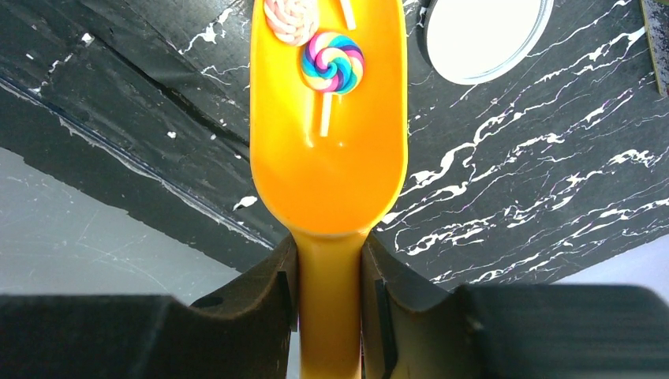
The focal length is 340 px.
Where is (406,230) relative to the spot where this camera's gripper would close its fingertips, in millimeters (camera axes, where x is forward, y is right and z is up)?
(239, 83, -23)

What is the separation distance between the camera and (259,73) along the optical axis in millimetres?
133

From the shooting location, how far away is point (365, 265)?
4.16 inches

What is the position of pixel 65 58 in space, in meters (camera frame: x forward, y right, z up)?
(0.211, -0.169, 0.084)

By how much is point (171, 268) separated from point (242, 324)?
14.39 inches

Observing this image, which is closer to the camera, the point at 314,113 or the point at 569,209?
the point at 314,113

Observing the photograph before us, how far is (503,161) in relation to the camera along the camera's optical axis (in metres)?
0.34

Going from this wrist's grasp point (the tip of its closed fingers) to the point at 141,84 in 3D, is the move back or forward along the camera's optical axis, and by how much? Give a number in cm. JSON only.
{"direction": "forward", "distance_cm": 8.3}

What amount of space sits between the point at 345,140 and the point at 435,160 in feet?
0.64

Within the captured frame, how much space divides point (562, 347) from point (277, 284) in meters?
0.07

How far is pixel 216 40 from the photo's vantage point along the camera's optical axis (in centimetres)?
21.7

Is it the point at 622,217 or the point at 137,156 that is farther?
the point at 622,217

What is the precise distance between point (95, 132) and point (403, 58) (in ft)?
0.77

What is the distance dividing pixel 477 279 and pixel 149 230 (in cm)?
43.8

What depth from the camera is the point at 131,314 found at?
0.106 ft

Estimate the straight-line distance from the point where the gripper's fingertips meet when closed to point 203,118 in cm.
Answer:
16.4

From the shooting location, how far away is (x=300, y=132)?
5.82 inches

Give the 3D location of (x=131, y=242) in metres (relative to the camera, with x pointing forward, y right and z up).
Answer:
(0.329, -0.198, -0.048)

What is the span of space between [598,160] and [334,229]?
1.211 feet

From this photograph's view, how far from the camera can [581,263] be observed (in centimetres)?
52.2

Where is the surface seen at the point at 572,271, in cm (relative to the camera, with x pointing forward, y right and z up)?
(53.7, 37.7, -12.4)

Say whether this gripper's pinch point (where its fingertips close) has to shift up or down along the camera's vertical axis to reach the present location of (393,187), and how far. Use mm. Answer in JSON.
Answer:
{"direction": "up", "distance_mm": 21}

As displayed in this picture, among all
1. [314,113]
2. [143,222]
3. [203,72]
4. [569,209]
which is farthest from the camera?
[569,209]

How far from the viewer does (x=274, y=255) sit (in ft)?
0.37

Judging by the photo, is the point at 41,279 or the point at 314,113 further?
the point at 41,279

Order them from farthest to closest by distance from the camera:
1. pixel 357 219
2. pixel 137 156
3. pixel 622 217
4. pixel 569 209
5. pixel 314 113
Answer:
pixel 622 217 > pixel 569 209 > pixel 137 156 > pixel 314 113 > pixel 357 219

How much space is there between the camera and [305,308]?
11.7cm
